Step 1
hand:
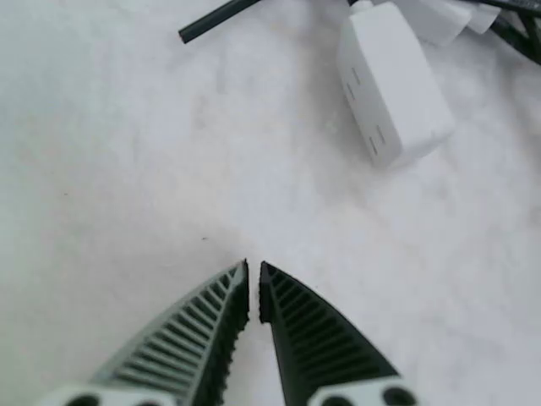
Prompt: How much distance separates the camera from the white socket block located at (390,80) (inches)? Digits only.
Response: 5.6

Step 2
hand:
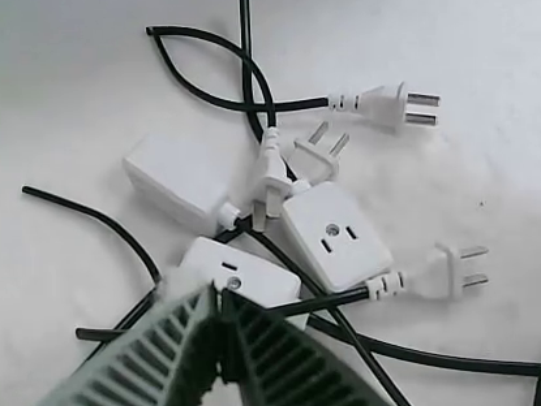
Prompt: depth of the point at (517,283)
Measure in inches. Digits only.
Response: 9.2

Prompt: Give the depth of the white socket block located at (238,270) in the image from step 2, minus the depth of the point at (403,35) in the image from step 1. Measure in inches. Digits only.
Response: 3.0

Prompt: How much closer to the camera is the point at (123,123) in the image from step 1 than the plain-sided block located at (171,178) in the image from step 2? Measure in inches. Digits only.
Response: 2.5

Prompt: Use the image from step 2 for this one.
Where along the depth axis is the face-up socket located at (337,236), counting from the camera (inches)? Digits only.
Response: 9.0

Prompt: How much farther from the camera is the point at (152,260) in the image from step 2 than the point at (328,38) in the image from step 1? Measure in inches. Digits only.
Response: 2.3

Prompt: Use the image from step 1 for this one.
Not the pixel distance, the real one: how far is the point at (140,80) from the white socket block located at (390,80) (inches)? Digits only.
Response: 4.3

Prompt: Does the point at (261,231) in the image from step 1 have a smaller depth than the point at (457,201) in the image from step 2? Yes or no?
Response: yes

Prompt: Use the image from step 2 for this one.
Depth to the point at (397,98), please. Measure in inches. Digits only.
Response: 10.5

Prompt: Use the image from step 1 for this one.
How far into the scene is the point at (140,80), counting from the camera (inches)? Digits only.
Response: 7.0

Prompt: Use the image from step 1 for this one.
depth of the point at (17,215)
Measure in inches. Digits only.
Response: 6.7

